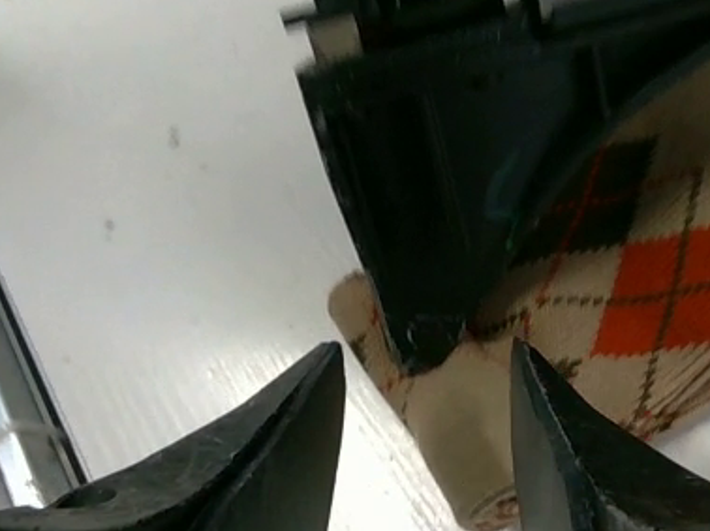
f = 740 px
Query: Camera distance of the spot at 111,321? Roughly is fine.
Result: 11 inches
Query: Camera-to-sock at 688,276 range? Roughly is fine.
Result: 7 inches
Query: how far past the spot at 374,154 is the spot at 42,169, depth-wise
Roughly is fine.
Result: 6 inches
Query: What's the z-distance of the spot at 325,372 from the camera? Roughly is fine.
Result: 5 inches
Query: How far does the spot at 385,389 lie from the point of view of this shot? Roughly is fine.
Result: 8 inches
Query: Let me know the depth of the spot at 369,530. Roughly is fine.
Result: 8 inches
